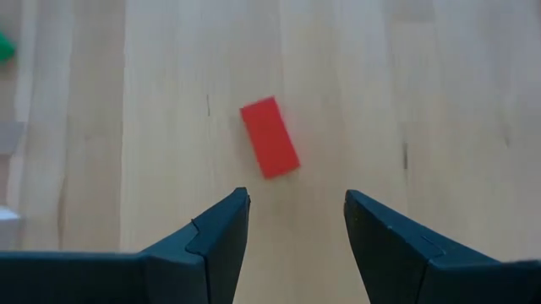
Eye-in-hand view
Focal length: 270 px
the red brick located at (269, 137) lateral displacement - left 1.4cm
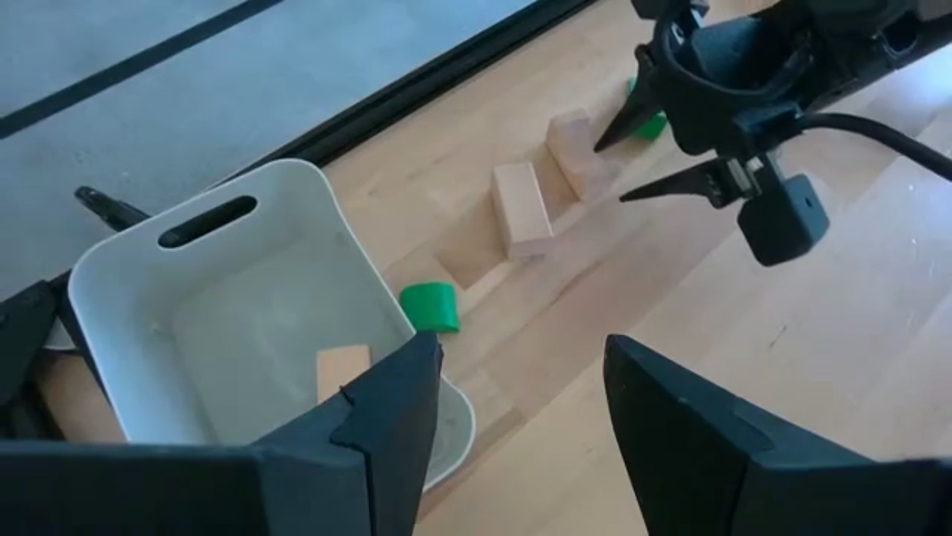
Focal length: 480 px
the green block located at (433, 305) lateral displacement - left 4.2cm
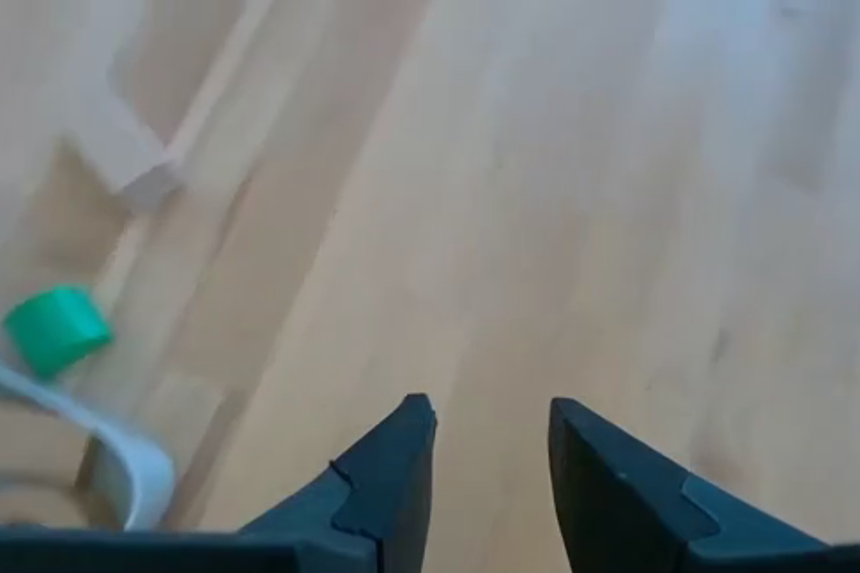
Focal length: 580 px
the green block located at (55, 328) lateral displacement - left 19.0cm
